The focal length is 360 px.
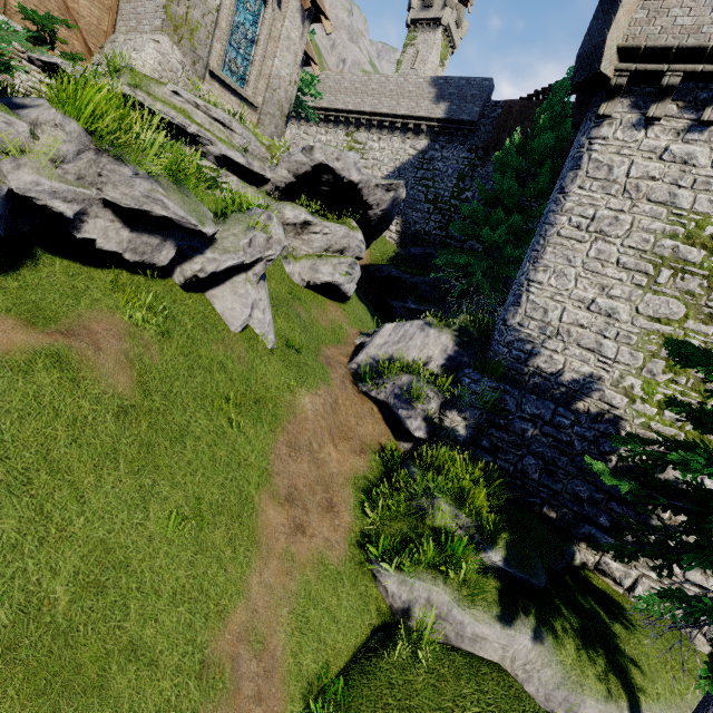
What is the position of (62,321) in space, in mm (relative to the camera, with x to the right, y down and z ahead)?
(-4317, -516, 5242)

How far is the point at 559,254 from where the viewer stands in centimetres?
917

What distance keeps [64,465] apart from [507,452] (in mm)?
8975

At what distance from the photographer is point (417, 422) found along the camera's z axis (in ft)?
30.8

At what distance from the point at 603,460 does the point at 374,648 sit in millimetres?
6508

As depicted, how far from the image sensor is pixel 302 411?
832cm

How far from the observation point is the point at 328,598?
6078 mm

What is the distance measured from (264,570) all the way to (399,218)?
2412 cm

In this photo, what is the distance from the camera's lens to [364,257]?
23.2 metres

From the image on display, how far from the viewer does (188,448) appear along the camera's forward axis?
580cm

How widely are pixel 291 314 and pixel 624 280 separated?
8909 millimetres

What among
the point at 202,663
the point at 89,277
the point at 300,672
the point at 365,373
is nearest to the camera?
the point at 202,663

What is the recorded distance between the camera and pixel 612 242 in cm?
862

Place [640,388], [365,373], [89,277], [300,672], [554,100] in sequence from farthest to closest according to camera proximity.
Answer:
[554,100]
[365,373]
[640,388]
[89,277]
[300,672]

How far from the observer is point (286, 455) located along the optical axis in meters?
7.33

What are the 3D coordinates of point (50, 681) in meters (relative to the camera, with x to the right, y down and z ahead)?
(-3.00, 3.18, 3.49)

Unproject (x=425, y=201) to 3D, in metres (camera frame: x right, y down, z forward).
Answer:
(4.70, -10.65, 24.44)

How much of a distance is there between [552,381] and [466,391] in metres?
2.20

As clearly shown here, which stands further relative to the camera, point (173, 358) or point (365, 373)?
point (365, 373)

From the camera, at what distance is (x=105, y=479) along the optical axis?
471 centimetres

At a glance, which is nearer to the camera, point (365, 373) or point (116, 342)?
point (116, 342)

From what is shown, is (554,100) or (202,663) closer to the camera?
(202,663)

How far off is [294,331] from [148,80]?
910 centimetres
